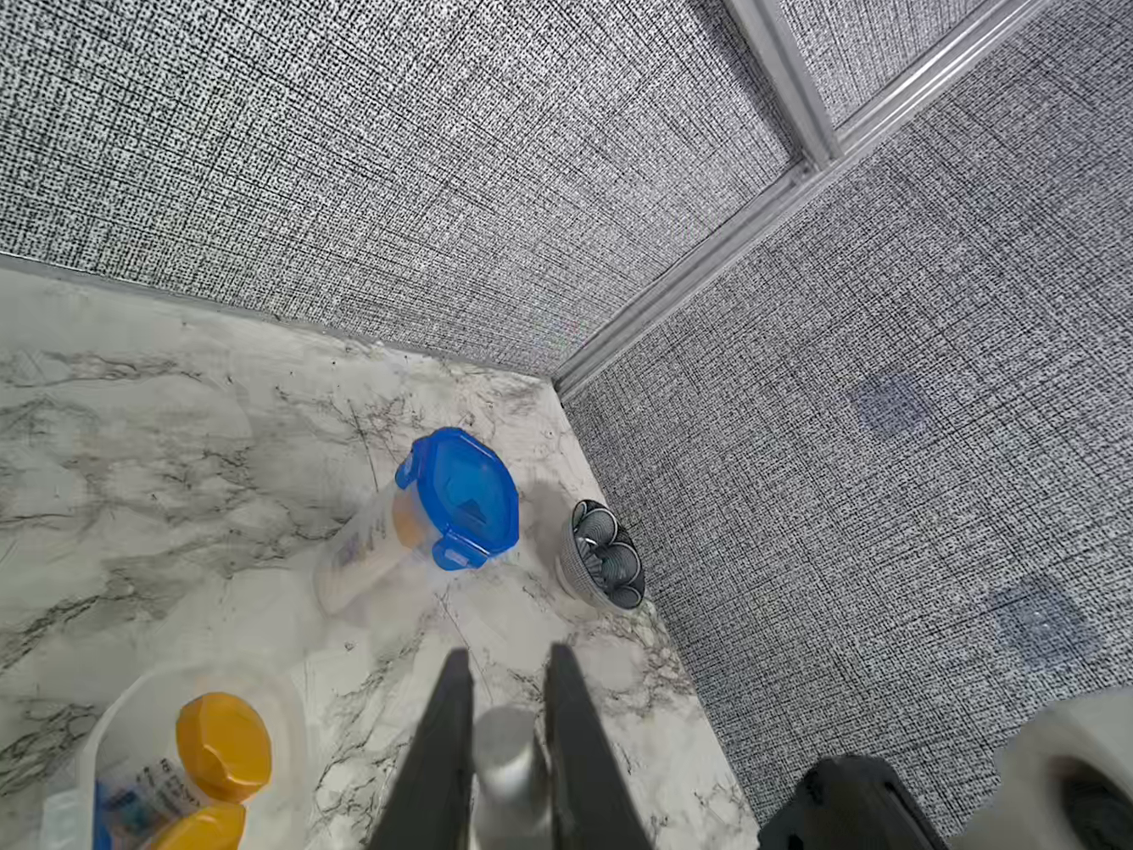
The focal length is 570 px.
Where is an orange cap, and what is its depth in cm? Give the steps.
Position in the image: (220, 724)
Opposite edges: (194, 701), (255, 792)
Apparent size = sqrt((255 - 194)^2 + (792 - 701)^2) = 110 px
True size ≈ 3.9 cm
Distance from the camera = focal length * true size / apparent size = 570 * 3.9 / 110 = 20.2 cm
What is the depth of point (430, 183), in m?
0.528
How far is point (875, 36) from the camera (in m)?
0.588
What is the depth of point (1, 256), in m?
0.383
